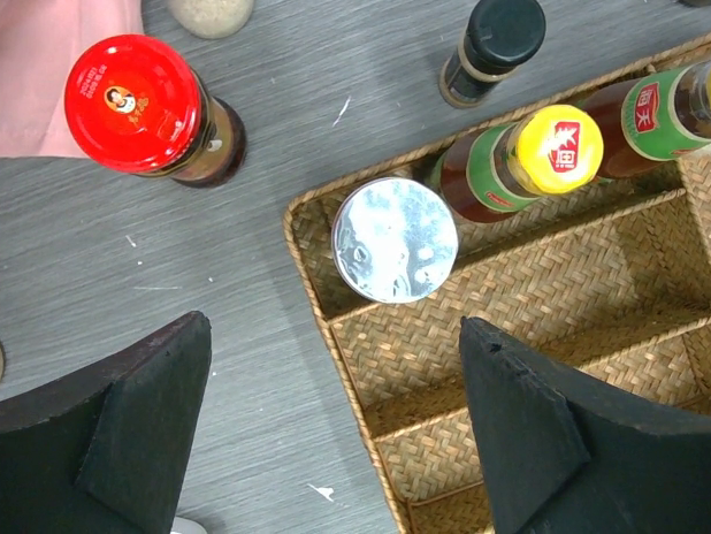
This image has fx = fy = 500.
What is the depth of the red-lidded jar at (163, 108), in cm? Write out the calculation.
True size ≈ 6.2 cm
Opposite edges: (105, 166), (197, 75)
Size in the image = √((197 − 105)² + (166 − 75)²) = 129 px
Distance = focal length × true size ÷ size in the image = 500 × 6.2 ÷ 129 = 24.0 cm
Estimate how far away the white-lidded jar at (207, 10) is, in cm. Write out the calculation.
True size ≈ 5.8 cm
Opposite edges: (169, 10), (252, 10)
Size in the image = 252 − 169 = 83 px
Distance = focal length × true size ÷ size in the image = 500 × 5.8 ÷ 83 = 34.9 cm
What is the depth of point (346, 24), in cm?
36.5
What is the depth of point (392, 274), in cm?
22.4
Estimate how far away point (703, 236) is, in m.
0.311
